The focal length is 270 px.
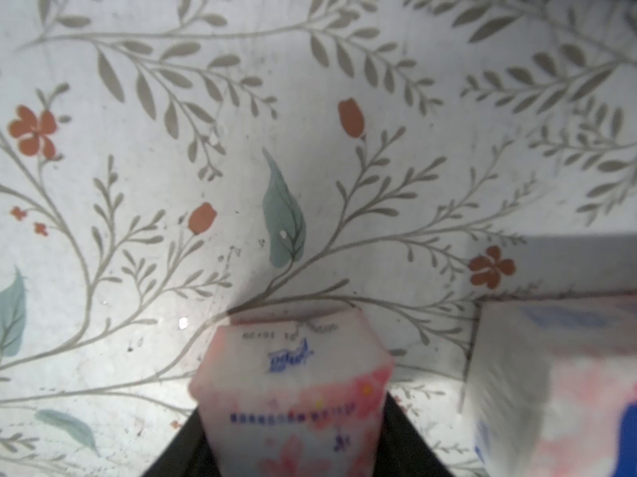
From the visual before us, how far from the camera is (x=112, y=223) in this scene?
81 mm

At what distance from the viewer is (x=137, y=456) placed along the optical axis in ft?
0.357

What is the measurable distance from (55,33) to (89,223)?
49 mm

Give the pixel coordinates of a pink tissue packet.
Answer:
[295, 371]

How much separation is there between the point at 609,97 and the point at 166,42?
0.128m

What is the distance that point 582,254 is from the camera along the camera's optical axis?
0.101 meters

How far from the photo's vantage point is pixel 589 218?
0.318ft

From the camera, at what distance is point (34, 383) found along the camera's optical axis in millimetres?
94

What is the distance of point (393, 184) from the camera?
8.7 centimetres

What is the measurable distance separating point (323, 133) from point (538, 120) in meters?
0.065

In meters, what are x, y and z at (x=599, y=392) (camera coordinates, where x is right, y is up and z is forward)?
(0.073, -0.037, 0.076)

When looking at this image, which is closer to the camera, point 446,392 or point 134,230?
point 134,230

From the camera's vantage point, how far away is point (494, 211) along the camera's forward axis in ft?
0.304

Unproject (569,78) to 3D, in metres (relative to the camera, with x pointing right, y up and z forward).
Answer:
(0.072, 0.043, 0.081)

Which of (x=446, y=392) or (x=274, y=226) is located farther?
(x=446, y=392)

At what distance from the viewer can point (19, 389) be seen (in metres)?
0.094

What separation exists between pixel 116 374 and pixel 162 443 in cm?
3.5
